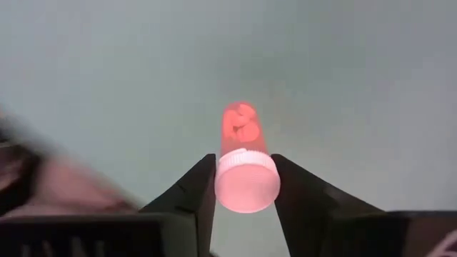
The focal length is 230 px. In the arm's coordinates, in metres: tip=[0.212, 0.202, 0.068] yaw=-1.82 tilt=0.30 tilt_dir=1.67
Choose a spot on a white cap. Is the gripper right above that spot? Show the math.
White cap: at (245, 168)
Going straight down, the gripper lands at: (249, 168)
Gap right in the picture ≈ 0.002 m
Gap up in the picture ≈ 0.016 m
Picture right, in the arm's axes = (cos(yaw), sin(yaw)) = (cos(-1.82), sin(-1.82)) = (-0.247, -0.969)
Picture up, in the arm's axes = (-sin(yaw), cos(yaw)) = (0.969, -0.247)
Move = gap right × picture right + gap up × picture up = 0.002 × (-0.247, -0.969) + 0.016 × (0.969, -0.247) = (0.015, -0.006) m
Target = tip + move = (0.212, 0.202) + (0.015, -0.006) = (0.227, 0.196) m
Length of the move = √(0.015² + (-0.006)²) = 0.016 m
Lined up (within 0.02 m)? 0.016 < 0.02, so yes
